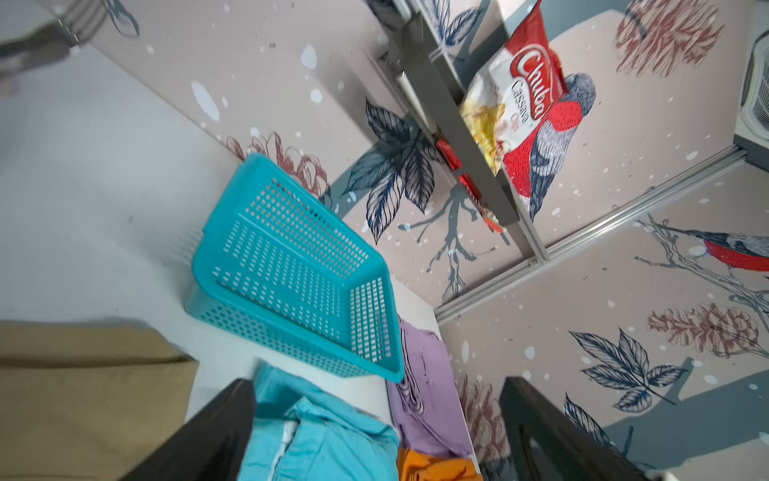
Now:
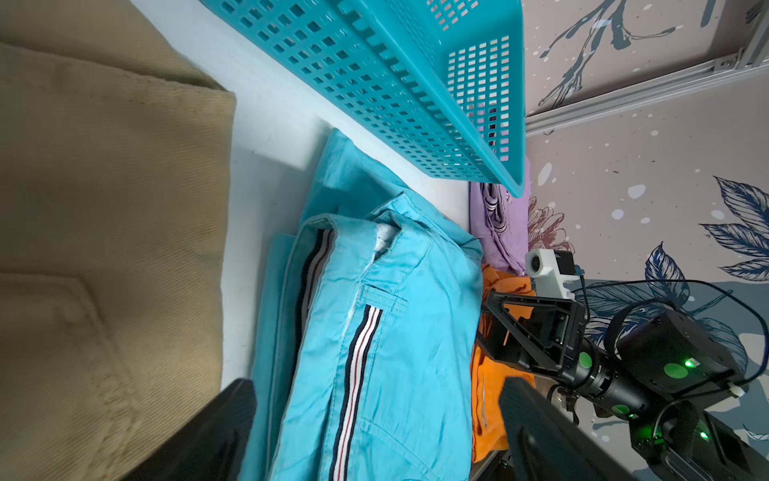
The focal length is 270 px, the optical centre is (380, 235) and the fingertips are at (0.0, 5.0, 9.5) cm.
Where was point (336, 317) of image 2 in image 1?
out of view
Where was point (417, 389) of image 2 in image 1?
out of view
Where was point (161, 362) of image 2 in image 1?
out of view
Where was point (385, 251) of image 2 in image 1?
[291, 442]
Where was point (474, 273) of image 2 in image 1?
[380, 456]
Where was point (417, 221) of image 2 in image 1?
[318, 415]
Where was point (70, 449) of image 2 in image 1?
out of view
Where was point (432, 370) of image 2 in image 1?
out of view
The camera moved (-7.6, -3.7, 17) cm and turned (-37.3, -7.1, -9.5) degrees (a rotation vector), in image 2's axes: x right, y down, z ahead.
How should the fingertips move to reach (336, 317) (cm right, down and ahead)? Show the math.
Match in image 1: out of view, so can't triangulate
Estimated depth ≈ 16.2 cm
Right of the camera ≈ -2.7 cm
Down from the camera ≈ 4.6 cm
Offset = (right, down, depth) − fingertips = (-2.7, 4.6, 16.2) − (0.0, 5.0, 9.5) = (-2.7, -0.4, 6.7) cm
If I closed now, would that point be between the fingertips? no
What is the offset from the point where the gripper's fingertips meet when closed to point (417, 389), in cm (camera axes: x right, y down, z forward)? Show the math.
Match in image 1: out of view, so can't triangulate
Estimated depth ≈ 24.5 cm
Right of the camera ≈ 3.4 cm
Down from the camera ≈ 13.1 cm
Offset = (right, down, depth) − fingertips = (3.4, 13.1, 24.5) − (0.0, 5.0, 9.5) = (3.4, 8.1, 15.0) cm
If I closed now, would that point be between the fingertips? no
